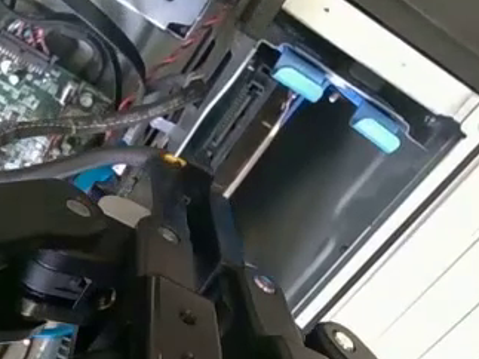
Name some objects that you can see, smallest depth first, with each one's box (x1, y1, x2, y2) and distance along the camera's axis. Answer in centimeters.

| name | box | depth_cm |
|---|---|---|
| blue plastic latch | [273, 47, 328, 102] | 17.8 |
| blue plastic latch | [350, 101, 403, 154] | 18.4 |

